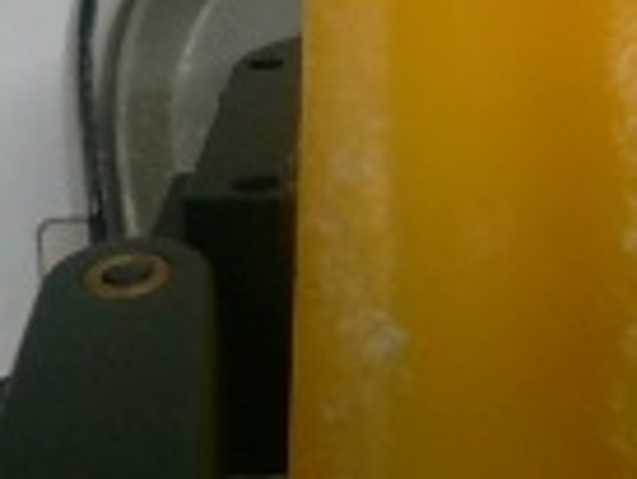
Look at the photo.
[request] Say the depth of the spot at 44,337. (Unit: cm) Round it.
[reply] Maybe 7 centimetres.
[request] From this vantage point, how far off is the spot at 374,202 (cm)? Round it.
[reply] Roughly 7 centimetres.
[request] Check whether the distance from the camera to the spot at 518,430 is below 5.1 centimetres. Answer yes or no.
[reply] No
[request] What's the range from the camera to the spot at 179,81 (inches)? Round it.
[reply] Maybe 6 inches.
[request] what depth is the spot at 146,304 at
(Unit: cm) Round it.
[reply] 8 centimetres or so.
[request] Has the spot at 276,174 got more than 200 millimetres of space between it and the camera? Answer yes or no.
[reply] No
